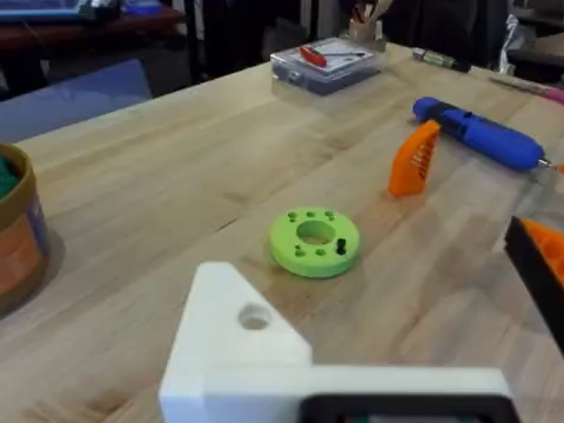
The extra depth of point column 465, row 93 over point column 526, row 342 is 45 cm.
